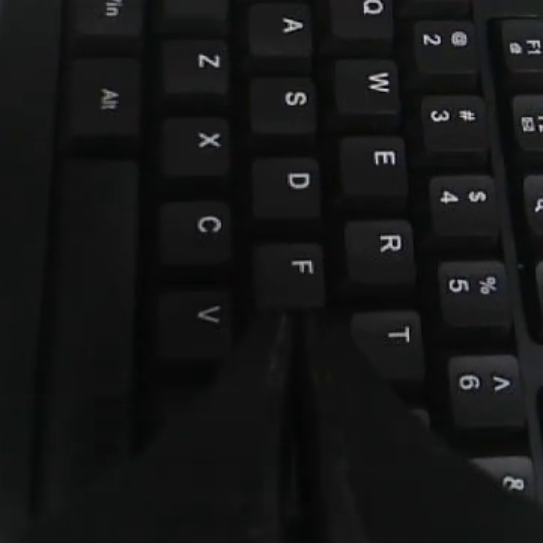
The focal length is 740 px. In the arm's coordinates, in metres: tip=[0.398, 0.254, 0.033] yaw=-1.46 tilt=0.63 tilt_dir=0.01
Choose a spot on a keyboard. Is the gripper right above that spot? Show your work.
Keyboard: pixel (276, 91)
Where the gripper would land: (281, 401)
Error right in the picture ≈ -0.002 m
Error up in the picture ≈ 0.066 m
Picture right, in the arm's axes = (cos(yaw), sin(yaw)) = (cos(-1.46), sin(-1.46)) = (0.111, -0.994)
Picture up, in the arm's axes = (-sin(yaw), cos(yaw)) = (0.994, 0.111)
Move = error right × picture right + error up × picture up = -0.002 × (0.111, -0.994) + 0.066 × (0.994, 0.111) = (0.065, 0.009) m
Goal = tip + move = (0.398, 0.254) + (0.065, 0.009) = (0.463, 0.263) m
Length of the move = √(0.065² + 0.009²) = 0.066 m
Lined up (within 0.02 m)? 0.066 ≥ 0.02, so no
